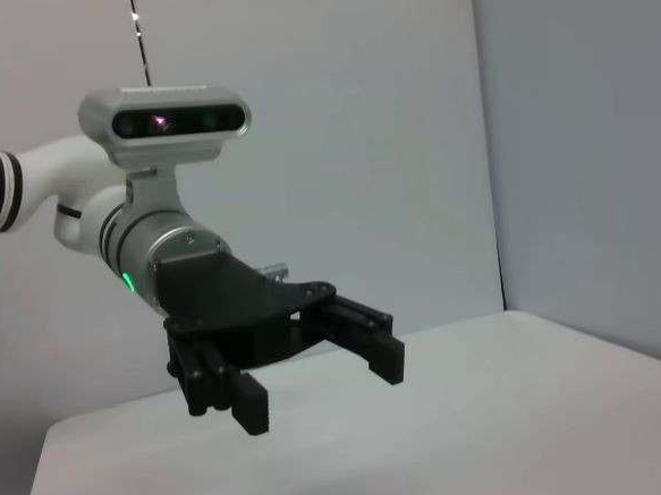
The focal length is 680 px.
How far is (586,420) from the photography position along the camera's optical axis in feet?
1.892

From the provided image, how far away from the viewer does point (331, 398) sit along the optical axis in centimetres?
70.7

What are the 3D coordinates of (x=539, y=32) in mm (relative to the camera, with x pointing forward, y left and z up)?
(748, -225, 233)

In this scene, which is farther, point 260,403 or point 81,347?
point 81,347

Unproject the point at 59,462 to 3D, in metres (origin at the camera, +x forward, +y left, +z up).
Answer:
(0.651, 0.254, -0.202)

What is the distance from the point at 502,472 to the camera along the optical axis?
51.5 centimetres

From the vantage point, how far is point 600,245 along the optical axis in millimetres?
731

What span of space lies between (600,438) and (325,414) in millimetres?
250

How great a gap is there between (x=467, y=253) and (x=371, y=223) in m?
0.140

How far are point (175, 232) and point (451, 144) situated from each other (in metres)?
0.541

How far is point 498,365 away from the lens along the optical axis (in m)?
0.729

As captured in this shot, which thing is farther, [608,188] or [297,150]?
[297,150]

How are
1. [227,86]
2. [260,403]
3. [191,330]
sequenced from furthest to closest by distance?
1. [227,86]
2. [191,330]
3. [260,403]

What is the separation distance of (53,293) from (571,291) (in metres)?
0.580

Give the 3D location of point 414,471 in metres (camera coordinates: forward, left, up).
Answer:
(0.534, -0.065, -0.174)

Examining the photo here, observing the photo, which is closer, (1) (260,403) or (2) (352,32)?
(1) (260,403)

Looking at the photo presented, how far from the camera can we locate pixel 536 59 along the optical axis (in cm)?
76.1

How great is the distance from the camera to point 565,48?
2.343 ft

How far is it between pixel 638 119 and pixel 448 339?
13.18 inches

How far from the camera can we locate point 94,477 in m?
0.607

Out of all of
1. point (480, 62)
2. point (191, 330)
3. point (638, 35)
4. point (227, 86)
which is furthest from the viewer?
point (480, 62)

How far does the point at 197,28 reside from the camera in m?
0.759

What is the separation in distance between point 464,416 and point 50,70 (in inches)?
21.34
